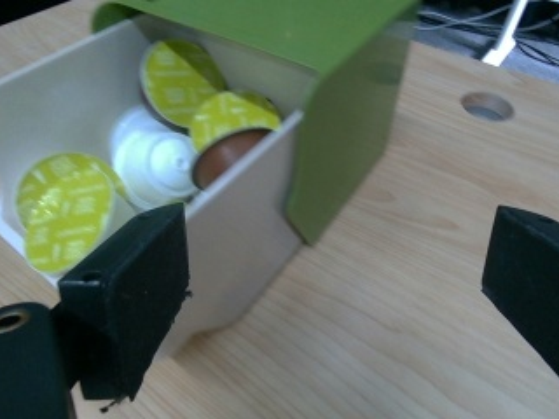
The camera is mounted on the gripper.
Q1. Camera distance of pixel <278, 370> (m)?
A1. 0.205 m

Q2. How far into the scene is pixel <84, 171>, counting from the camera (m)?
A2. 0.195 m

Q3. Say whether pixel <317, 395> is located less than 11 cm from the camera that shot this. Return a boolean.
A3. False

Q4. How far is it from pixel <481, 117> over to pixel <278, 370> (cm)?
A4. 31.6 cm

